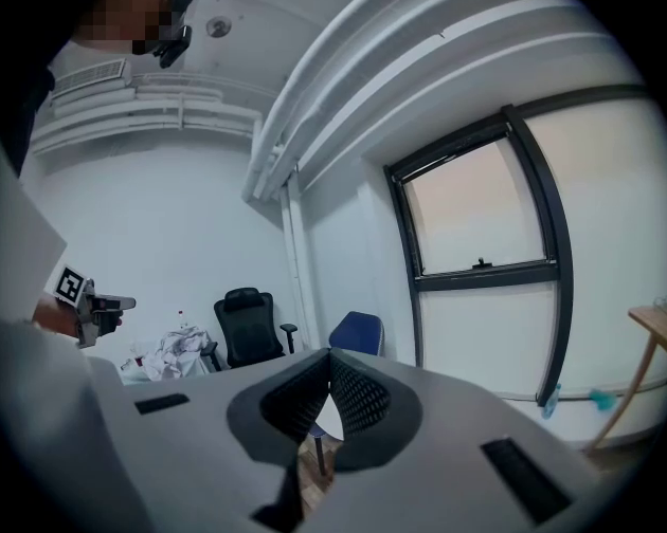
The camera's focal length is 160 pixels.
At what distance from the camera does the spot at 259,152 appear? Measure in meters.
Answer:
0.93 meters.
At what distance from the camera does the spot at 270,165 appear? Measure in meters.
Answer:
1.35 meters.
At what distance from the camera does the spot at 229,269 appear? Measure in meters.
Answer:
1.32 meters.
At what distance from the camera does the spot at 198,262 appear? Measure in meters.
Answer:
1.16 meters.
